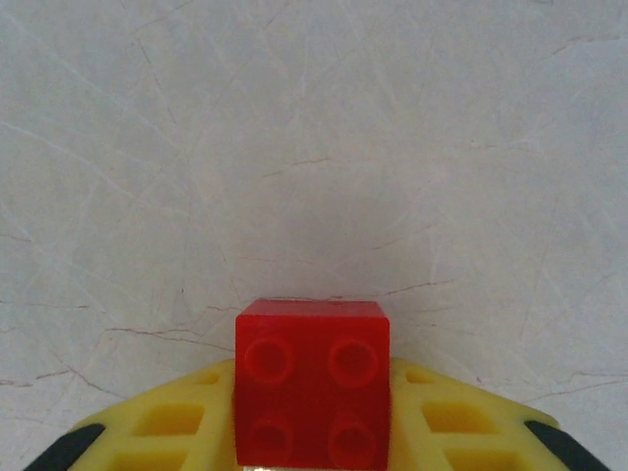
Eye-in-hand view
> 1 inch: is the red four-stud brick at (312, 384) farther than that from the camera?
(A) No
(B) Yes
B
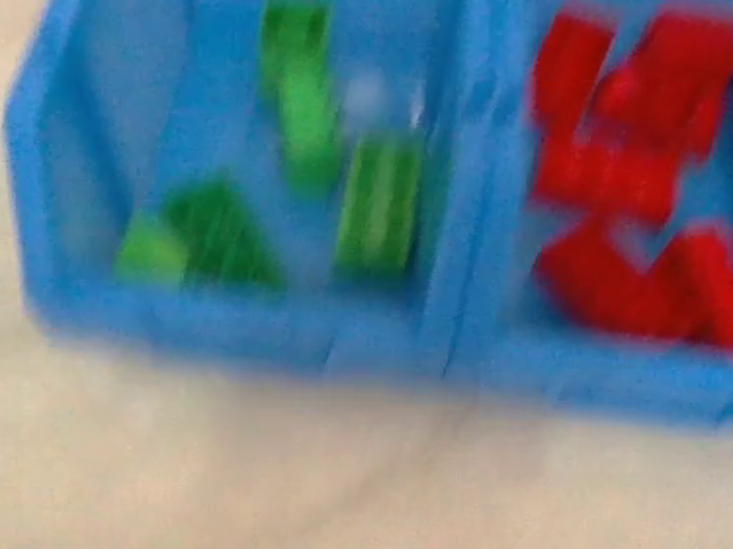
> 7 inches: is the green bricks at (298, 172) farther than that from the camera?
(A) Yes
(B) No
A
